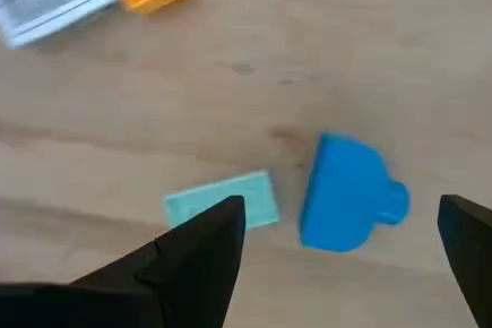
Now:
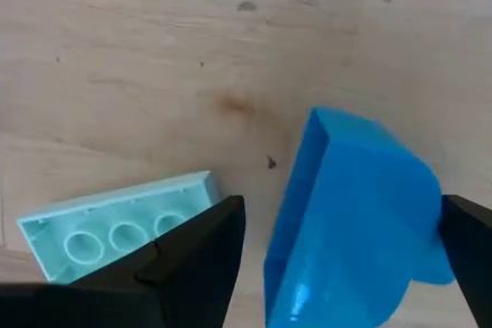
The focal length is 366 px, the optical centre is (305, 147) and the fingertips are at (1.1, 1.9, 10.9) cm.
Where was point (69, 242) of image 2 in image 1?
[187, 212]
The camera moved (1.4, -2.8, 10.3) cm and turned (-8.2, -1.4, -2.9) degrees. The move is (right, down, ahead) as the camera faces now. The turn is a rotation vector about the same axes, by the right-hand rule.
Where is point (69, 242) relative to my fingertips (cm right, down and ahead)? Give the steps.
Same point in image 1: (187, 212)
Lens distortion: small
Without the rotation = (187, 212) rotated by (8.2, 1.4, 2.9) degrees = (197, 153)
Disparity in x = 197 - 69 = 128 px
Pixels from centre = 197 - 305 = -108 px
Depth = (focal length * move right - pixels from centre * move ahead) / disparity = (366 * 1.4 - (-108) * 10.3) / 128 = (512.4 - (-1112.4)) / 128 = 1624.8 / 128 = 12.7 cm
Right of the camera: about -8.3 cm
Down from the camera: about 3.4 cm
Offset = (right, down, depth) - fingertips = (-8.3, 3.4, 12.7) - (1.1, 1.9, 10.9) = (-9.4, 1.5, 1.8) cm
Between the fingers? no
